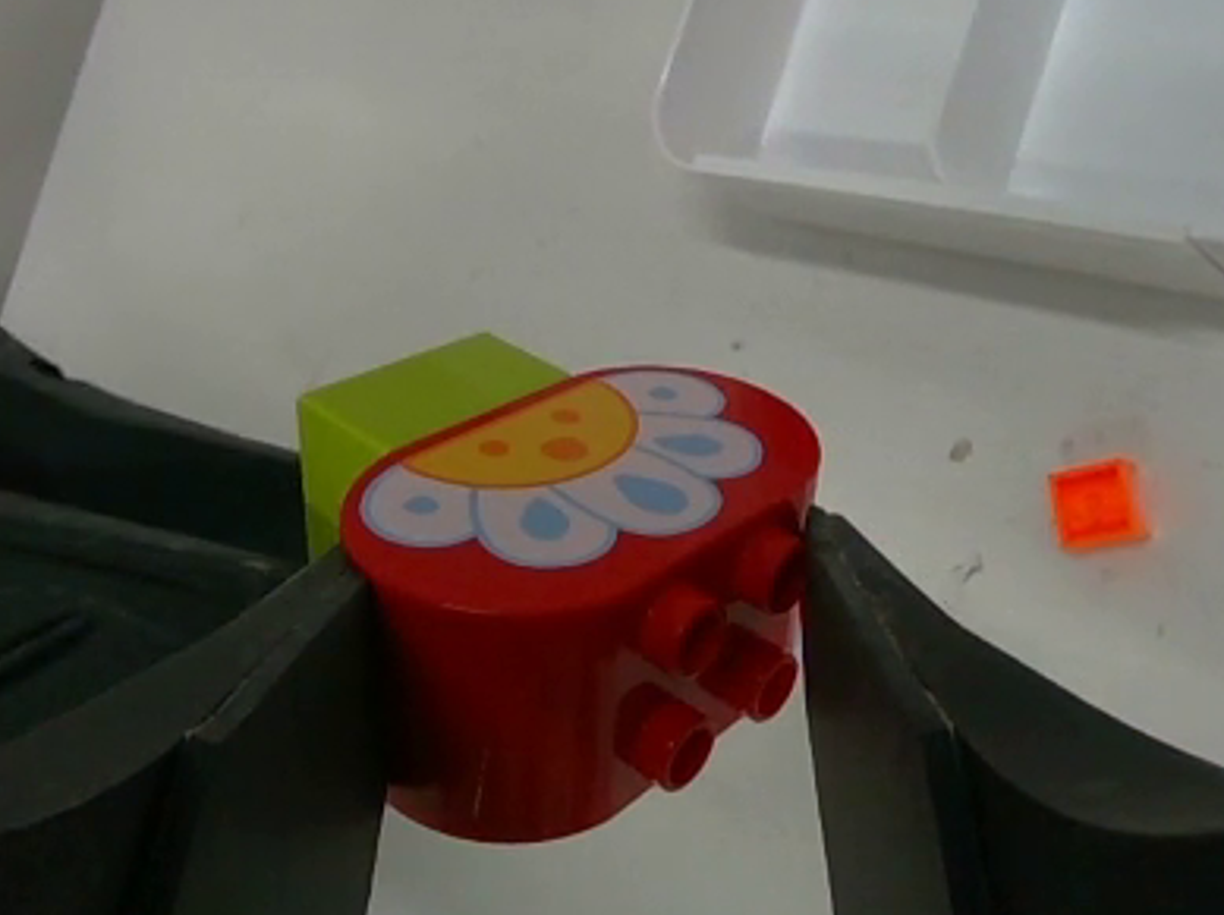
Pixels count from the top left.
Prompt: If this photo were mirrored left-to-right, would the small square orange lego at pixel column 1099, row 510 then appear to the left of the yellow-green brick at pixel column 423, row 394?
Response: Yes

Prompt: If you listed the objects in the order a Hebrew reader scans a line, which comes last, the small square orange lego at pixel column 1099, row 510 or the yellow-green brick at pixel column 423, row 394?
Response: The yellow-green brick

